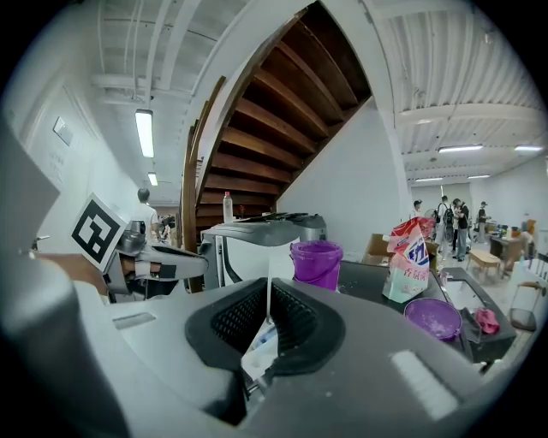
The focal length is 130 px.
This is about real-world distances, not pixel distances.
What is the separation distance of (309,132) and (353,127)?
549mm

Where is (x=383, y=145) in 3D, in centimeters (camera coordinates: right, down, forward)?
(121.5, -75.8, 105.3)

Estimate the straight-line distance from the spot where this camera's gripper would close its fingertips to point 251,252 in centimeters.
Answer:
55.4

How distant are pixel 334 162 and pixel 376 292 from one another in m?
1.503

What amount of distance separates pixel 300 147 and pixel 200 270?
1598mm

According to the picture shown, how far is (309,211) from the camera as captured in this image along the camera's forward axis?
1.720 metres

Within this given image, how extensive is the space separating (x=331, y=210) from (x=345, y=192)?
0.279 meters

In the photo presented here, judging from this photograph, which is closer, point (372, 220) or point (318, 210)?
point (372, 220)

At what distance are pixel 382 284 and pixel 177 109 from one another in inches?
99.40

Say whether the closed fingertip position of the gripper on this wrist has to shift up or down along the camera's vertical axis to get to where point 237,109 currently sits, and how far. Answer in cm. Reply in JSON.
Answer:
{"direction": "up", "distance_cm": 84.0}

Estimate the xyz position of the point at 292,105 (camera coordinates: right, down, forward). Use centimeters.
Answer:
(18.1, -96.1, 92.9)

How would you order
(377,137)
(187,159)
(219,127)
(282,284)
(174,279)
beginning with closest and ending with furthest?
(282,284), (174,279), (219,127), (377,137), (187,159)

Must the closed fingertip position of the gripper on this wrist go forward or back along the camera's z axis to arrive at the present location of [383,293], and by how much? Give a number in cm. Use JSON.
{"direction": "forward", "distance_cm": 19.7}

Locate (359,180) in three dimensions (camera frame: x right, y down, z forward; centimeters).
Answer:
(97.9, -38.4, 126.8)

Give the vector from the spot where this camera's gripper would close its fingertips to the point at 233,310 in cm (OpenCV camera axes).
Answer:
(-1.4, -0.1, -4.7)

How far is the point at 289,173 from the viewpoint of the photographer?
1854 mm

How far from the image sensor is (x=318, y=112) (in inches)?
45.65

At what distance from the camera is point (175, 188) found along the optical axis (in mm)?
3937

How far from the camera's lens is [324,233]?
1330 mm

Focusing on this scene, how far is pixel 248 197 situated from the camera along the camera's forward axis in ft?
6.236

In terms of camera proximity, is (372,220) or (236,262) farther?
(372,220)

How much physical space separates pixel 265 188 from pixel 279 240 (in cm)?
126.7

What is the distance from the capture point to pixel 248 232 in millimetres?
671

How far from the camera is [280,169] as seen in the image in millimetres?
1719

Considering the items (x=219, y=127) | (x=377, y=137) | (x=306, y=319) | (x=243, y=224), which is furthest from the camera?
(x=377, y=137)

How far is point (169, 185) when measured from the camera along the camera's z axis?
373.0 cm
